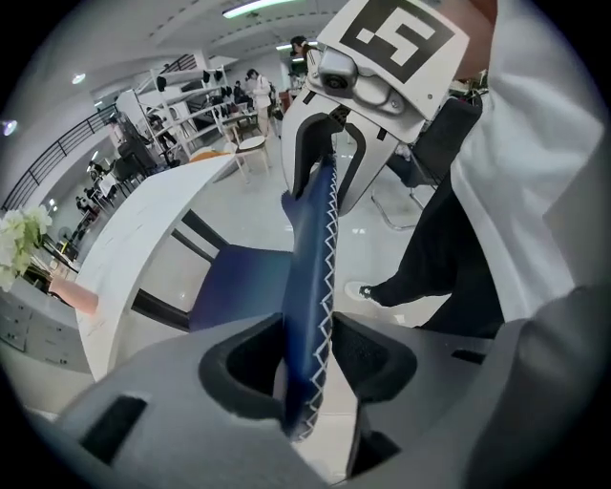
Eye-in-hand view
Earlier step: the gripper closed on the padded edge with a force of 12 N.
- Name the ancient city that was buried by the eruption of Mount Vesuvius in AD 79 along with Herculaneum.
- Pompeii
- What is the depth value of pixel <218, 220>? Roughly is fine.
- About 139 centimeters from the camera.
- I need the actual distance from pixel <372, 285> to the backrest seen at <311, 277>, not the on-screen one. Roughly is fine.
- That's roughly 96 centimeters.
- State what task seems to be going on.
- Two grippers seem to be holding a blue padded piece, possibly to move a chair.
- What's the depth of the backrest seen at <311, 277> in this frame? Roughly is fine.
- Its depth is about 8 centimeters.
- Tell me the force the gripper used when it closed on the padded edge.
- The gripper closed with a force of 12 N.
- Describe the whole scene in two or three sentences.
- A gripper in the foreground holds a dark blue padded piece with white zigzag stitching, while a second gripper with a black-and-white square marker grips its far end. A white table with flowers in a pink vase is on the left, and someone in a white top and black trousers is on the right. Behind them is a bright, open room with railings, furniture and several people.
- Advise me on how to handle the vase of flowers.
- Hold the vase steady and keep it upright.
